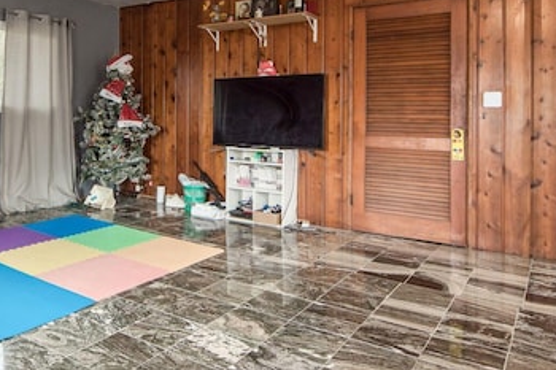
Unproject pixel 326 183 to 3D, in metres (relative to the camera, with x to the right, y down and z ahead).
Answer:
(0.46, -0.04, 4.73)

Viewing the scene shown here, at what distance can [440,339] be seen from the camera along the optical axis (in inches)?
99.3

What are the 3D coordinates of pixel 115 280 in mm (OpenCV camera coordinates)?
(-1112, 631, 3071)

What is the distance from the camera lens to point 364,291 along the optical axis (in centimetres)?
310

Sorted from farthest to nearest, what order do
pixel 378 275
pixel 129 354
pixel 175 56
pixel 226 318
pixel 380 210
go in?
pixel 175 56 → pixel 380 210 → pixel 378 275 → pixel 226 318 → pixel 129 354

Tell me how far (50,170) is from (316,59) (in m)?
3.31

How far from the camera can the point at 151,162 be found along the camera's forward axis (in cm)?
582

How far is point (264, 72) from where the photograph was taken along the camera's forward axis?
4823mm

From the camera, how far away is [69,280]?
303cm

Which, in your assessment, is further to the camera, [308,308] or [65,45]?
[65,45]

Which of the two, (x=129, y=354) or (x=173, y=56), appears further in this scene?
(x=173, y=56)

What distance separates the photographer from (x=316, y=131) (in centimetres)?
457

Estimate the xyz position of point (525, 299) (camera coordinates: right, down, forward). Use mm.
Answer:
(1481, 670, 3100)

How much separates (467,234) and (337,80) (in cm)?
180

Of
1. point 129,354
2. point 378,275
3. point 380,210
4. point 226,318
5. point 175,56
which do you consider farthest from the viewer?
point 175,56

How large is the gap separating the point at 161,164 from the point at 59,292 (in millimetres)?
3101

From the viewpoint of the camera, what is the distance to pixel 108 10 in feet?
18.5

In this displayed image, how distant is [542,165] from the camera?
3.91 metres

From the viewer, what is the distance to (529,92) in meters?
3.86

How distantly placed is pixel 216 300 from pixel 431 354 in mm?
1185

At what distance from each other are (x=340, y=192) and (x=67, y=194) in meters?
3.23

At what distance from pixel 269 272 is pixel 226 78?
2.49m

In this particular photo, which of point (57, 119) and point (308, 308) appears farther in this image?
point (57, 119)
